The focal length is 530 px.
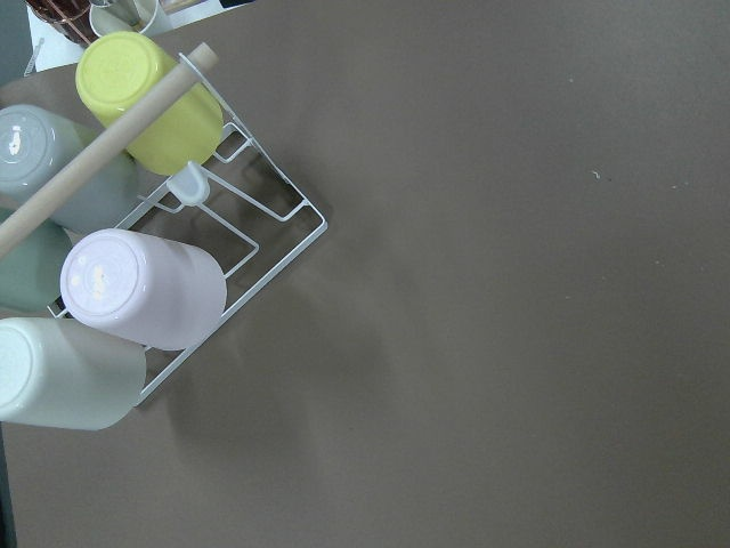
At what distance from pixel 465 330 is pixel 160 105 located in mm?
270

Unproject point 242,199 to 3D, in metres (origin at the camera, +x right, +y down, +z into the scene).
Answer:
(-0.109, -0.069, 0.469)

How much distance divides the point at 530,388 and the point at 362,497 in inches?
6.08

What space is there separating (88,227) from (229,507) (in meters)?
0.240

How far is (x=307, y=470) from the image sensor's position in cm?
41.8

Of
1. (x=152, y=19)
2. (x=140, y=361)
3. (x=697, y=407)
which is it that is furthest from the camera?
(x=152, y=19)

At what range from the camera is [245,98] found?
19.20 inches

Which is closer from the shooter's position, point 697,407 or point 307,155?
point 697,407

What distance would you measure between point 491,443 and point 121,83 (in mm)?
354

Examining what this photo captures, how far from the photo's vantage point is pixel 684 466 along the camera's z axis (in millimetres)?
384

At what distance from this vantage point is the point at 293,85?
0.484 metres

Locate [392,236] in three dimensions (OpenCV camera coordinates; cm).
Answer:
(2.3, -3.4, 44.5)

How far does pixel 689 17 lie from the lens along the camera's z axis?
0.450 metres

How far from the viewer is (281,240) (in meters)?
0.457

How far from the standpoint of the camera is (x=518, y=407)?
40.7 cm

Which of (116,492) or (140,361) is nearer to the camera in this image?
(140,361)

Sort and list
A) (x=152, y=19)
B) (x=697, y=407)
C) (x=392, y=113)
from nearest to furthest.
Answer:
(x=697, y=407) → (x=392, y=113) → (x=152, y=19)

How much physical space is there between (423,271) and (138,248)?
22.5cm

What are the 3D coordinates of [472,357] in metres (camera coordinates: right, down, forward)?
(0.085, 0.064, 0.418)

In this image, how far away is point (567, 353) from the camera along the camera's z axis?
0.410m

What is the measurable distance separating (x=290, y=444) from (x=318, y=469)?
0.030m

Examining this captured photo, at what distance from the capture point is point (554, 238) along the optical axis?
1.405ft

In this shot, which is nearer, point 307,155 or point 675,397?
point 675,397
